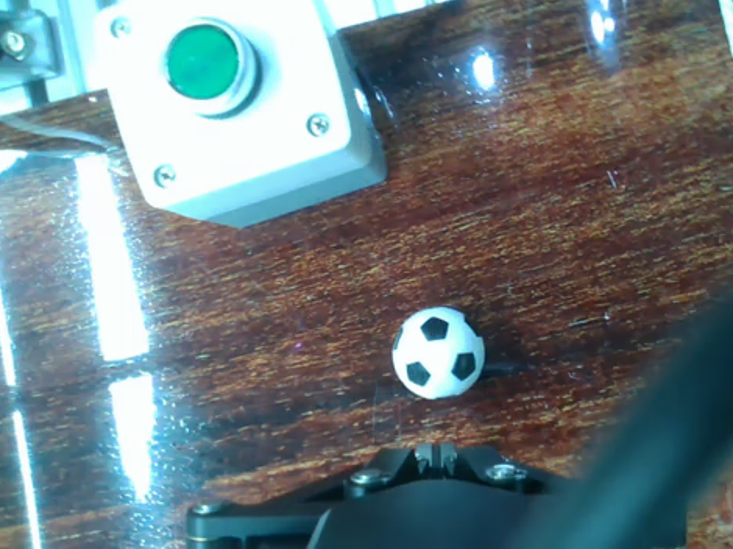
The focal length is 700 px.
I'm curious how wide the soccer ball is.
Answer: 3.3 cm
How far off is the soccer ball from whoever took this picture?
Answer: 25.8 cm
